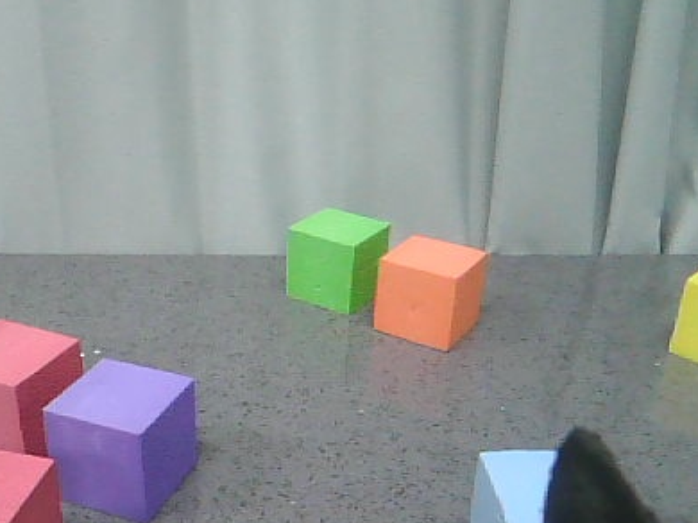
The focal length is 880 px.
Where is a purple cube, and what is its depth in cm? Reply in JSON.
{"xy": [122, 425], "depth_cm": 45.3}
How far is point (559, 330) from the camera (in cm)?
68.2
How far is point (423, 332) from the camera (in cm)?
65.1
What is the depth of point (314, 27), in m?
0.719
